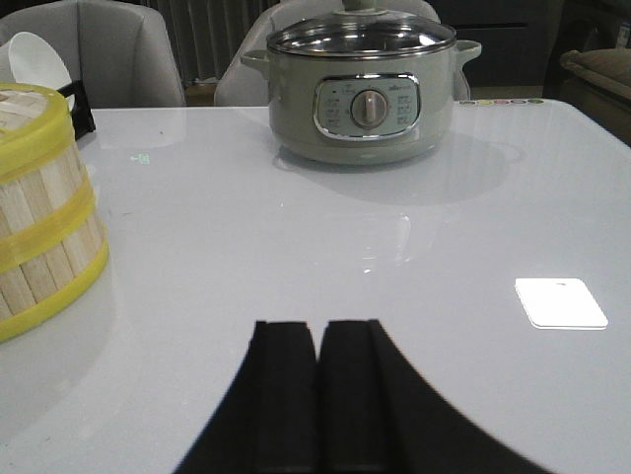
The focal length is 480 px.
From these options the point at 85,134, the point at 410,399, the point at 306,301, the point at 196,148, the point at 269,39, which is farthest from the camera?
the point at 85,134

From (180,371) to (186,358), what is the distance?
0.011m

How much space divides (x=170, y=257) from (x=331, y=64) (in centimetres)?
26.7

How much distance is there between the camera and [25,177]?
1.127ft

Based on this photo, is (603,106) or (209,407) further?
(603,106)

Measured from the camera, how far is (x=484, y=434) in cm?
7.5

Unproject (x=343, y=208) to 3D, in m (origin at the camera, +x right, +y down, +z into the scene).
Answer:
(0.034, -0.018, 0.520)

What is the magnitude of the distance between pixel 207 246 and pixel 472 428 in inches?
16.18

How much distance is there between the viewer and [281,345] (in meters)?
0.103

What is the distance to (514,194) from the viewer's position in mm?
537

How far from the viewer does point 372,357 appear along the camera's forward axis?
100 millimetres

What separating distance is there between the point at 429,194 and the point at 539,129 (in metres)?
0.277

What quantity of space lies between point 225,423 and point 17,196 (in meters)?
0.328

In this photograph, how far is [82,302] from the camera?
401 millimetres

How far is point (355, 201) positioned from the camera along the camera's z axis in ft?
1.755

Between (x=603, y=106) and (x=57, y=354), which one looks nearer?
(x=57, y=354)

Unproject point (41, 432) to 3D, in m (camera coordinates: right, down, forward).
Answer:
(-0.163, 0.124, 0.294)

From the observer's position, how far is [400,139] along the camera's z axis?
56.5cm

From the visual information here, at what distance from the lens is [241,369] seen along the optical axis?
0.312 feet

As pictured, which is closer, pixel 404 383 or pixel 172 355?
pixel 404 383

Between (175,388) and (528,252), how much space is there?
1.044 feet

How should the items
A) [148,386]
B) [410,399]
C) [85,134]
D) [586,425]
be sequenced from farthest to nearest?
[85,134] > [148,386] > [586,425] > [410,399]

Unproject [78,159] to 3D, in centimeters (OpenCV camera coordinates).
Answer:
(-19.7, -5.6, 41.2)
